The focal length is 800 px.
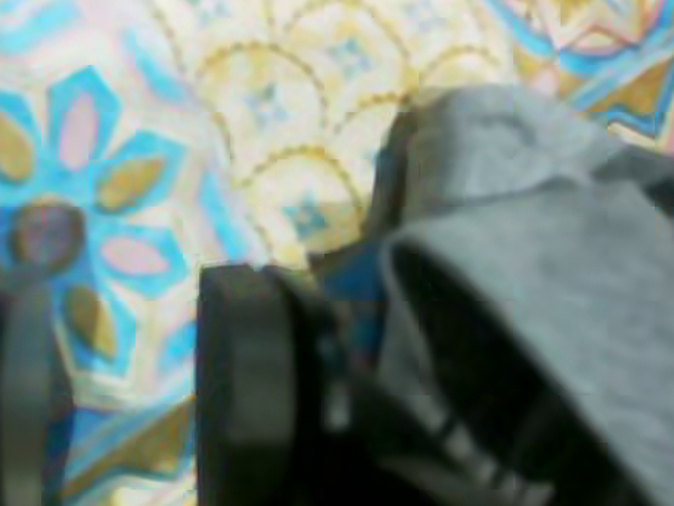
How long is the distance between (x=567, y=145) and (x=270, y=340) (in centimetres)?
15.7

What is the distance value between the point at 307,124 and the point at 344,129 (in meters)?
0.011

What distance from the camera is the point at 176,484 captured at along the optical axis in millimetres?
180

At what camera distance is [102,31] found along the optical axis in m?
0.182

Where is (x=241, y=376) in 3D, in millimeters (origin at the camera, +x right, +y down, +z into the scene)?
(-11, 14, 91)

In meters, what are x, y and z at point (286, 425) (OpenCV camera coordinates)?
(-0.006, 0.019, 0.090)

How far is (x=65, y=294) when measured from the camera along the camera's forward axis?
0.561 feet

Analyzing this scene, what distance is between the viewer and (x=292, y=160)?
20.5cm

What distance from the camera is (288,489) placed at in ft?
0.298

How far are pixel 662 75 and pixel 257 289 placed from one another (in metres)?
0.210

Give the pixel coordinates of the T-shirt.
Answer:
(593, 314)

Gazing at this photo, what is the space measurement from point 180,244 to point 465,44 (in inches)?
3.90

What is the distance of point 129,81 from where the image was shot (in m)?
0.184

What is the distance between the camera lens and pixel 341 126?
0.214m

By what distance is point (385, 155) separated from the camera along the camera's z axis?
0.724 feet
